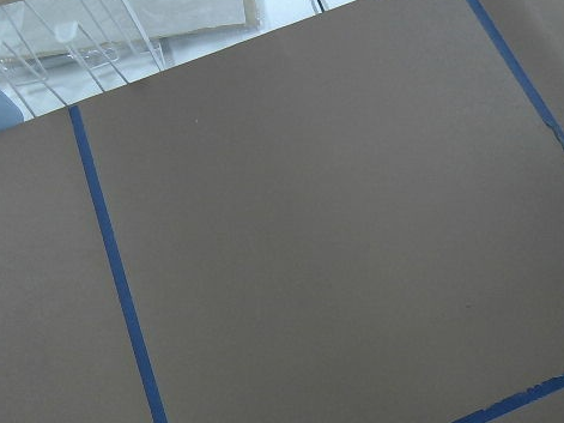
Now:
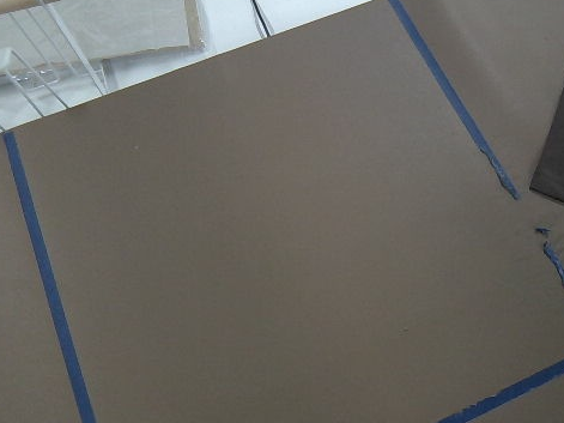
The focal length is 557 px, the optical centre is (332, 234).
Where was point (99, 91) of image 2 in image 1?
[158, 68]
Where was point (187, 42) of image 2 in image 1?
[243, 20]
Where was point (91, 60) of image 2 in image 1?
[150, 38]
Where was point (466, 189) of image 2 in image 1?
[531, 165]
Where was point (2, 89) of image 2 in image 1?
[66, 68]
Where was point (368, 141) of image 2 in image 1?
[428, 115]
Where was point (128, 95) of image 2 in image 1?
[187, 69]
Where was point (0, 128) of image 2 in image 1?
[64, 103]
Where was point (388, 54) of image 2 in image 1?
[449, 27]
